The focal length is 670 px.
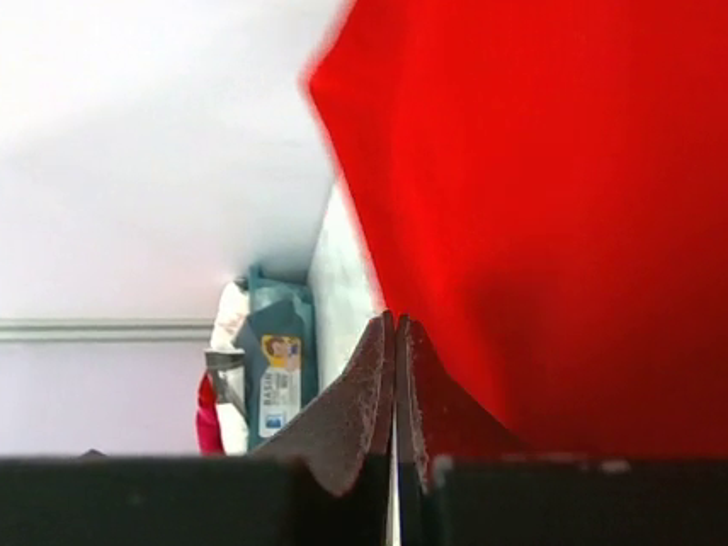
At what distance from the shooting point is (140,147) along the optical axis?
2.204 ft

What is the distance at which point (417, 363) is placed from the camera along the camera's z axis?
0.112 metres

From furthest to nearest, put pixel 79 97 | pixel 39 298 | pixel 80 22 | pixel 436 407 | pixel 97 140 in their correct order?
pixel 39 298, pixel 97 140, pixel 79 97, pixel 80 22, pixel 436 407

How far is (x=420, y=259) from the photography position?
18.4cm

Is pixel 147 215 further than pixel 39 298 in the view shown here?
No

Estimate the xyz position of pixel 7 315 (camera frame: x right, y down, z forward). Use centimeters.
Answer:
(-52.6, 6.2, 101.8)

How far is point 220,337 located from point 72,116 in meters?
0.443

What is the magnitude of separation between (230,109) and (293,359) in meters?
0.334

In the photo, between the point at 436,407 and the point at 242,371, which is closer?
the point at 436,407

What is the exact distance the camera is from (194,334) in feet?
3.577

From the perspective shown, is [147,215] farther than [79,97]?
Yes

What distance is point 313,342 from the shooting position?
0.860 metres

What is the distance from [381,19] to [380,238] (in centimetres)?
6.5

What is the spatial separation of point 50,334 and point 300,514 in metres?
1.114

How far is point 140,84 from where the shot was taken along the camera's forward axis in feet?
1.936

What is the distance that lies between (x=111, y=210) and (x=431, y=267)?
0.672 metres

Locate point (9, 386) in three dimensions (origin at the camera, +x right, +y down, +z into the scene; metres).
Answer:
(-0.517, 0.166, 1.010)

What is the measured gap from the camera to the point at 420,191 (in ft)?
0.612

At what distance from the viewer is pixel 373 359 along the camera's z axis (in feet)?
0.376

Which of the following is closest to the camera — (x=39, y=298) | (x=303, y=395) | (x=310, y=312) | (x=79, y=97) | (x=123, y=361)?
(x=79, y=97)

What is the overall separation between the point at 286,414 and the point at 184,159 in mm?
321

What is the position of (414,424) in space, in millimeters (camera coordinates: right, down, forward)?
(7, 20, 88)

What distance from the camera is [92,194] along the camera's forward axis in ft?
2.447
